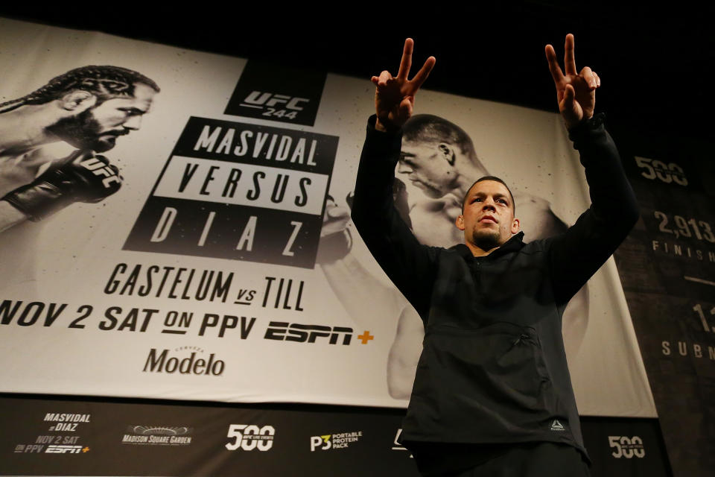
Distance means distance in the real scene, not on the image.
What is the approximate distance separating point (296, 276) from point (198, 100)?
1.32 m

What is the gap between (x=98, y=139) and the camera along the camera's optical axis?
7.63 feet

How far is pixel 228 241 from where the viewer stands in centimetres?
209

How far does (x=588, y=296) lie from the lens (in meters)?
2.28

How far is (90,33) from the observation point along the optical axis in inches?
109

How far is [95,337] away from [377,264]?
1.23 metres

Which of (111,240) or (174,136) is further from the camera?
(174,136)

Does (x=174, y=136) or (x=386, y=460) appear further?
(x=174, y=136)

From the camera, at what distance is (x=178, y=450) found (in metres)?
1.59

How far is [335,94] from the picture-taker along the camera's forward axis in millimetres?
2783

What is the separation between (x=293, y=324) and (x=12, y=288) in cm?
117

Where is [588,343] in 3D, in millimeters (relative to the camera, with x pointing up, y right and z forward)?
(-513, 1125, 2131)

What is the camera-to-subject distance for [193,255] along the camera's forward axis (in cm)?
202

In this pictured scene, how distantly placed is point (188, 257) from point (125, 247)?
0.29 metres

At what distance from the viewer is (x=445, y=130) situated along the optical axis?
2.72 metres

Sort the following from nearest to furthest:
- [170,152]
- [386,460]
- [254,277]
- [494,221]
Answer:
[494,221] < [386,460] < [254,277] < [170,152]

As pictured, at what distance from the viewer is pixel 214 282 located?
6.44 ft

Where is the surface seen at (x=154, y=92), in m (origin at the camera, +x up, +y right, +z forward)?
(0.86, -1.19, 2.57)

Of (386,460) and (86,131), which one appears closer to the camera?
(386,460)

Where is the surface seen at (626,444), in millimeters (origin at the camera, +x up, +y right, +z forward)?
(-890, 1164, 1894)

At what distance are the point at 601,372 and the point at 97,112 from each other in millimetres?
2926

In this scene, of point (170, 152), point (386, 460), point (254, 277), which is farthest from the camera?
point (170, 152)

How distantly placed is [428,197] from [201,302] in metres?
1.27
